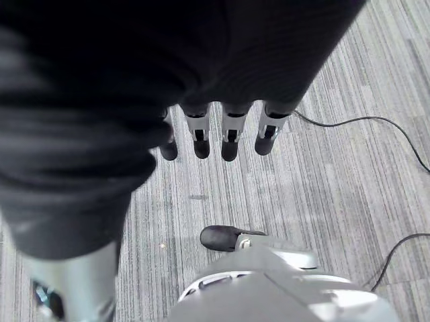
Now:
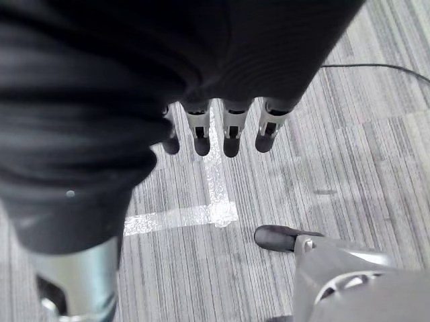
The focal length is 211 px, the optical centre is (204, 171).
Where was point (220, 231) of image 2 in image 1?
hidden
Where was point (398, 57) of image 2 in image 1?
hidden
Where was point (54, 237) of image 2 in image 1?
on the gripper
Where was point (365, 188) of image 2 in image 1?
[230, 197]
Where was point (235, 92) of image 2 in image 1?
on the gripper
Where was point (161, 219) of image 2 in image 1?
hidden
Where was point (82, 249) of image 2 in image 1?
on the gripper
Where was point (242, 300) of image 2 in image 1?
hidden
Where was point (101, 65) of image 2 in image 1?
on the gripper
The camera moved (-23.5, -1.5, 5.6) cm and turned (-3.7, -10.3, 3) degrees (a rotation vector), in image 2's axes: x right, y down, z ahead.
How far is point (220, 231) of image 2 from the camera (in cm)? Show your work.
In image 1: hidden, so can't triangulate
Estimated depth ~ 63.5 cm
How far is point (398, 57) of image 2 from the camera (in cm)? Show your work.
In image 1: hidden, so can't triangulate
Estimated depth ~ 63.4 cm
